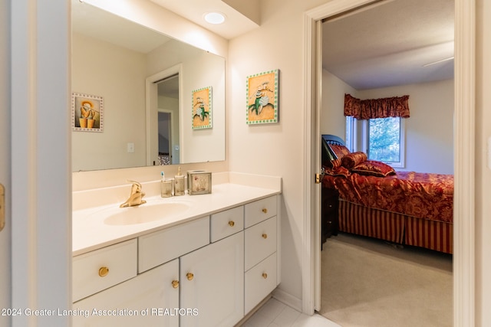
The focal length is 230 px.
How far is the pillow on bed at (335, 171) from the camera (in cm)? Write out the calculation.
Edge pixels: (323, 170), (350, 172)
True span ~ 36.1 cm
Span in the image = sqrt((350 - 323)**2 + (172 - 170)**2) = 27 px
Distance from the camera = focal length * true span / span in the image = 230 * 36.1 / 27 = 307.5 cm
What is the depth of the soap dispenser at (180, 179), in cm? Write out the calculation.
Edge pixels: (179, 166), (179, 195)
True span ~ 20.5 cm
Span in the image = 195 - 166 = 29 px
Distance from the camera = focal length * true span / span in the image = 230 * 20.5 / 29 = 162.6 cm
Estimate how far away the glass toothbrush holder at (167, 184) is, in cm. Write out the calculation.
Edge pixels: (163, 171), (163, 197)
True span ~ 17.6 cm
Span in the image = 197 - 171 = 26 px
Distance from the camera = focal length * true span / span in the image = 230 * 17.6 / 26 = 155.7 cm
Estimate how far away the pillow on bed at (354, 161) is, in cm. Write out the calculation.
Edge pixels: (341, 165), (363, 152)
True span ~ 35.4 cm
Span in the image = sqrt((363 - 341)**2 + (165 - 152)**2) = 26 px
Distance from the camera = focal length * true span / span in the image = 230 * 35.4 / 26 = 313.2 cm
